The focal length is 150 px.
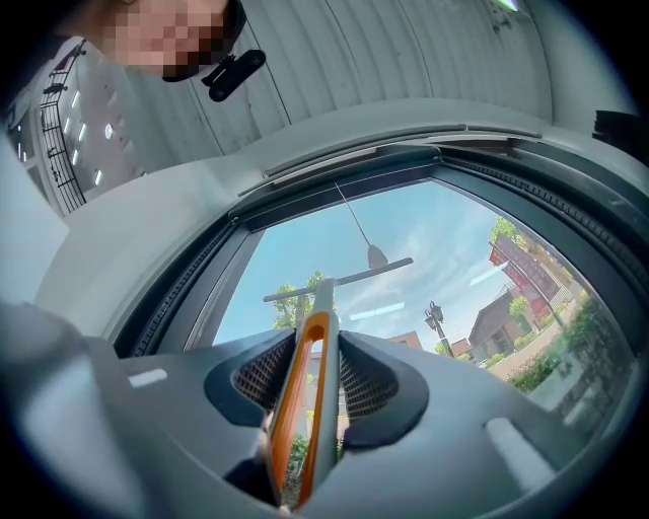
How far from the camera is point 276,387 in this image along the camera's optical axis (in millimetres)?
77

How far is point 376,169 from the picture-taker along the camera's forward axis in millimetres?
440

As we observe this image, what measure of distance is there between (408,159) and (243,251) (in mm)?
663

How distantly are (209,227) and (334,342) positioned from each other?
0.554 meters

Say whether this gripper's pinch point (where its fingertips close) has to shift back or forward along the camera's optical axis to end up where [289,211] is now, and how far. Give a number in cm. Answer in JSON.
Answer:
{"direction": "forward", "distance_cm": 41.8}

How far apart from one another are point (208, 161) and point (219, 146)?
3.386 feet

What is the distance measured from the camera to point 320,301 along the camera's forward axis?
0.126 metres

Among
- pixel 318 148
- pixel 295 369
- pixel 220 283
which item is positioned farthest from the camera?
pixel 318 148

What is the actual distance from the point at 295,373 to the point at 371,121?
1.445m

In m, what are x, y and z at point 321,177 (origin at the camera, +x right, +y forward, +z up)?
(0.002, 0.467, 0.254)

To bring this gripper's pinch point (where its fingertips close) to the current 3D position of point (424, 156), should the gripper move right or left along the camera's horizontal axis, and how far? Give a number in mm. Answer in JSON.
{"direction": "right", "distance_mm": 361}

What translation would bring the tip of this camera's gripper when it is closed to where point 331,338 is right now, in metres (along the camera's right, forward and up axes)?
(0.013, -0.012, -0.002)

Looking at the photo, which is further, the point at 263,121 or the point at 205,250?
the point at 263,121

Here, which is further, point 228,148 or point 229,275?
point 228,148

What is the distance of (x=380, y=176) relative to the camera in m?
0.445

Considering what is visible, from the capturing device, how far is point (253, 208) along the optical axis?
1.688ft

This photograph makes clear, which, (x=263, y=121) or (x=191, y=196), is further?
(x=263, y=121)

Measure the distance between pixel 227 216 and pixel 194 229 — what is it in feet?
0.508

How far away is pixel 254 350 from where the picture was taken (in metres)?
0.064

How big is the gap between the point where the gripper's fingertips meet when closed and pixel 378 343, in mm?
51

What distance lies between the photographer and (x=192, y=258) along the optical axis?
0.343 meters

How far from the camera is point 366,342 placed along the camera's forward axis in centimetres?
7.7

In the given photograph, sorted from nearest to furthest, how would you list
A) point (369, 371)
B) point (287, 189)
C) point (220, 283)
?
point (369, 371) → point (220, 283) → point (287, 189)

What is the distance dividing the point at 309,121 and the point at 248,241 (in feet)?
3.584

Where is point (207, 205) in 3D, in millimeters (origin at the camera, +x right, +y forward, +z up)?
(-423, 474, 187)

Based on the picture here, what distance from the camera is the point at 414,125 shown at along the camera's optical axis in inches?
34.51

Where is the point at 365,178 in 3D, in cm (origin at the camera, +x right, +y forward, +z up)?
(14.0, 44.5, 24.3)
